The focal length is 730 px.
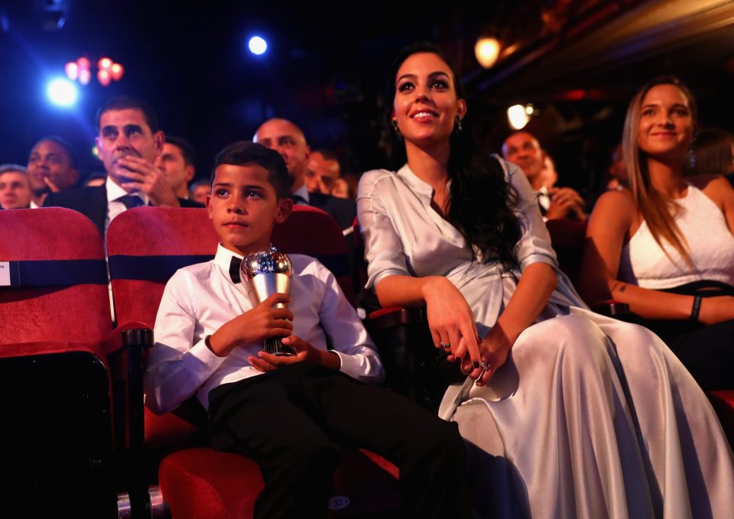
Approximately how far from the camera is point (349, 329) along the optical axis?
203 cm

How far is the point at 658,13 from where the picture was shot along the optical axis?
686 cm

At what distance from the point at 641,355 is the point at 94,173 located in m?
4.05

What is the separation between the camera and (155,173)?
2.99 metres

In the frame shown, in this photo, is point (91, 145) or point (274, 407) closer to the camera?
point (274, 407)

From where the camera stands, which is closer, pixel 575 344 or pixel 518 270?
pixel 575 344

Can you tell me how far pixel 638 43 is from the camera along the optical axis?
7.65 m

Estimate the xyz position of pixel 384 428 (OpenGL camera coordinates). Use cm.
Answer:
(4, -37, -161)

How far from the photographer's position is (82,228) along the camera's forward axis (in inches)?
81.5

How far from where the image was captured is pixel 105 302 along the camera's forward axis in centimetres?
206

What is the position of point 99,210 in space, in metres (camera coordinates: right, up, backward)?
(-1.09, 0.20, -2.96)

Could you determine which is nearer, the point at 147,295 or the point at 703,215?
the point at 147,295

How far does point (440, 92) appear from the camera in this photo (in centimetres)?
235

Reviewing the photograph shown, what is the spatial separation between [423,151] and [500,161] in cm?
27

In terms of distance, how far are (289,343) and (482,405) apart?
0.51 m

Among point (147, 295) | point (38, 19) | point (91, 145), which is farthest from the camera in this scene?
point (91, 145)

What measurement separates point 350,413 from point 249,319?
33 cm

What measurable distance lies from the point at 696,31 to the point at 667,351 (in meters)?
5.69

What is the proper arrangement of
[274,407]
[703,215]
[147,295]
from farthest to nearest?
1. [703,215]
2. [147,295]
3. [274,407]

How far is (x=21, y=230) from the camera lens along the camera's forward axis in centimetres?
199

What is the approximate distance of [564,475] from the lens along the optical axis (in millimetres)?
1629

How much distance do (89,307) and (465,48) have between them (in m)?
7.61

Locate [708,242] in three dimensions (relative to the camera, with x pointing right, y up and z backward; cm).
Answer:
(117, 6, -249)
